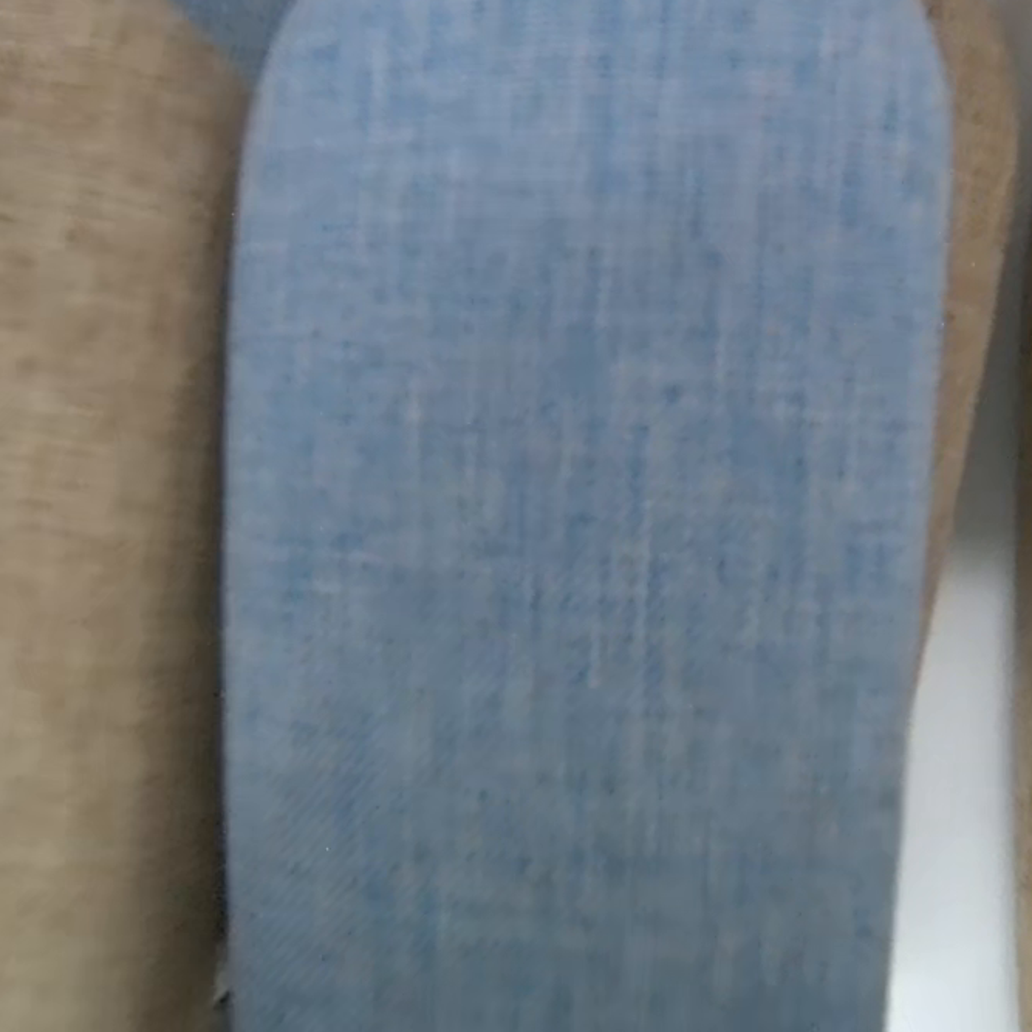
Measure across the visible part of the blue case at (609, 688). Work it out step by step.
True span ≈ 5.7 cm
Edges: (225, 656), (908, 714)
Apparent span = √((908 − 225)² + (714 − 656)²) = 685 px
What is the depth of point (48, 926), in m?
0.097
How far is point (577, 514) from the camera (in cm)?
7.8
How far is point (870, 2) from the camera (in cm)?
7.4
